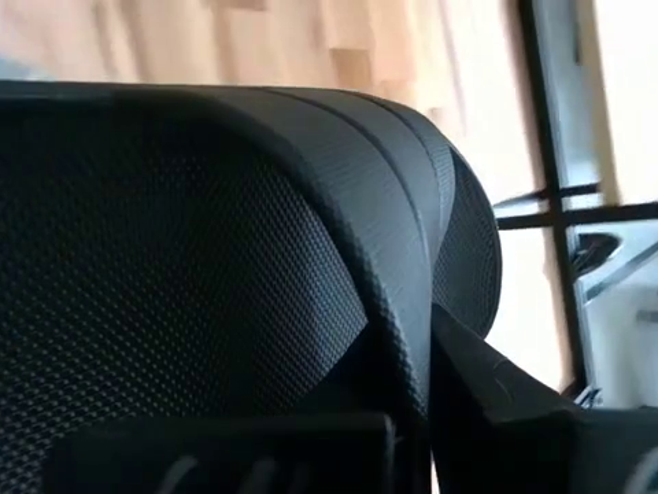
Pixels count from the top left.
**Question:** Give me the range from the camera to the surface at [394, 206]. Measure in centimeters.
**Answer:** 8.8 cm

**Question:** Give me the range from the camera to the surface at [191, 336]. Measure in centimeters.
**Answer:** 10.8 cm

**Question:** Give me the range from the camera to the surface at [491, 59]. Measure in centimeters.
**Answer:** 43.0 cm

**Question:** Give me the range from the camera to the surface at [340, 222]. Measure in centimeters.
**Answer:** 6.7 cm

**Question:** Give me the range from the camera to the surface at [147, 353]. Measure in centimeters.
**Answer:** 10.5 cm

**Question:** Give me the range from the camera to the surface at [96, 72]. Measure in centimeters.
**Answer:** 22.3 cm

